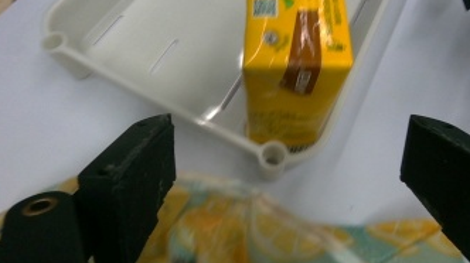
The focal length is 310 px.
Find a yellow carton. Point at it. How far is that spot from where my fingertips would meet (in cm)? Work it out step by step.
Where the fingertips would meet: pixel (288, 133), depth ≈ 11.4 cm
Yellow carton: pixel (297, 60), depth ≈ 11.2 cm
Ahead = object depth − fingertip depth = 11.2 − 11.4 = -0.2 cm
Right of the fingertips ≈ 0.4 cm
Down from the fingertips ≈ -2.7 cm
Straight-line distance = √(ahead² + right² + down²) = √((-0.2)² + 0.4² + (-2.7)²) = 2.7 cm
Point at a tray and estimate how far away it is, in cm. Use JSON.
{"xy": [143, 27], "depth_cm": 25.4}
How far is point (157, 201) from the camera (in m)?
0.08
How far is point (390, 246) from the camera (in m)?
0.17
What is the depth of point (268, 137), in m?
0.17
